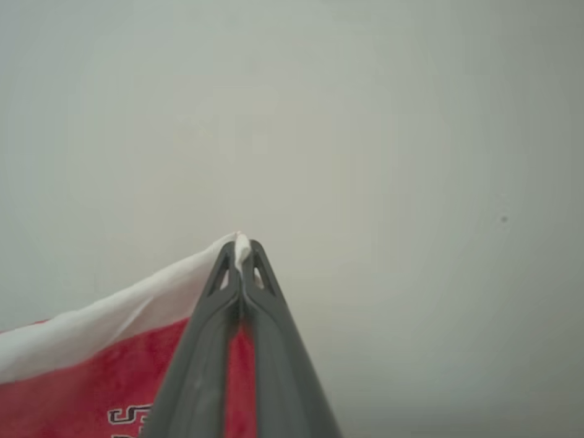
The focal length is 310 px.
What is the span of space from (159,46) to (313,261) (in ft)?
1.33

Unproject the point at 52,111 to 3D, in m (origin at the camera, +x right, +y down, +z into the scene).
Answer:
(-0.426, -0.194, 0.487)

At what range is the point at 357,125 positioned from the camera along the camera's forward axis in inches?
16.63

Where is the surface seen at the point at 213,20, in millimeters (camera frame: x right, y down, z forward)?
(-113, -286, 434)

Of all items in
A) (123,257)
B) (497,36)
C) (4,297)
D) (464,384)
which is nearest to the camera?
(497,36)

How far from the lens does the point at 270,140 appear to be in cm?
44.0

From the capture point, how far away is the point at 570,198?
1.303 feet

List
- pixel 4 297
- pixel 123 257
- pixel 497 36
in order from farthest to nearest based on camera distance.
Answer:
pixel 4 297, pixel 123 257, pixel 497 36

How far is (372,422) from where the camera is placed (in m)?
0.47

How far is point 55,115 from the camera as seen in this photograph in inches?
19.16

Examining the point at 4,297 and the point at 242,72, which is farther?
the point at 4,297

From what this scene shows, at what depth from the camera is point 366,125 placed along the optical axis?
0.42m

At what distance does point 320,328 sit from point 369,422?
0.583ft

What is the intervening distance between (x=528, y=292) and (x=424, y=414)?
9.17 inches

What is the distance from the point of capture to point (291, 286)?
0.46m

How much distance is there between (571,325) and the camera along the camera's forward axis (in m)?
0.41

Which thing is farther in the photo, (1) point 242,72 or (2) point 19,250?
(2) point 19,250

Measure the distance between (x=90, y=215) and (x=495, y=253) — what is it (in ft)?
2.09

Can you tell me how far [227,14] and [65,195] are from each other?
0.41 m

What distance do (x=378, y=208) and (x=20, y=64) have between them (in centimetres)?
66.9

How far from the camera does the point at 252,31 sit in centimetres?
42.8

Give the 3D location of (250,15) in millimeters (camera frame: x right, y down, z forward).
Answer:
(-59, -283, 426)
